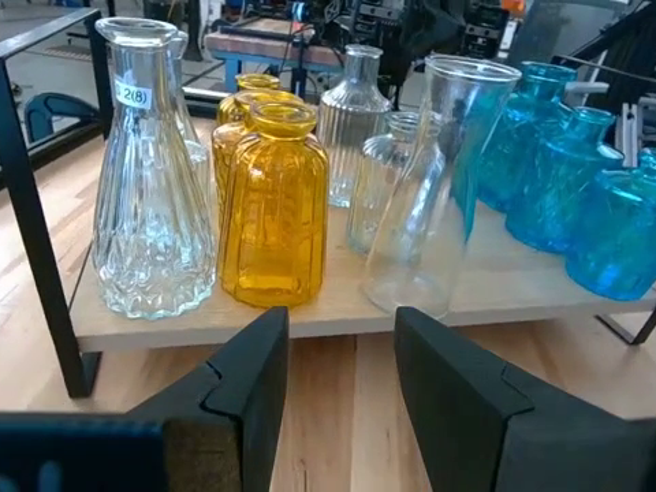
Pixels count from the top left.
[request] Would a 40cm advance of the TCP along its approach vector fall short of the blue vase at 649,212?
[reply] No
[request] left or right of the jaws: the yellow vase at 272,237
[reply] Left
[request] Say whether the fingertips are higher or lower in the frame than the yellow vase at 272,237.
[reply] Lower
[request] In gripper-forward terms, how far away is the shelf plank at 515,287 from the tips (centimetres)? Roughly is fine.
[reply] About 19cm
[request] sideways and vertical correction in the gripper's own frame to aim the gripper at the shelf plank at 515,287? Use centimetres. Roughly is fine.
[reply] 14cm to the right and 8cm down
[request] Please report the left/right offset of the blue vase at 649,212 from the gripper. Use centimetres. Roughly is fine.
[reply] 21cm to the right
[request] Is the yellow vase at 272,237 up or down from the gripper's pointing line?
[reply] Down
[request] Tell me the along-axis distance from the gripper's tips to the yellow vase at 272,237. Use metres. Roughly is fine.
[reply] About 0.14m
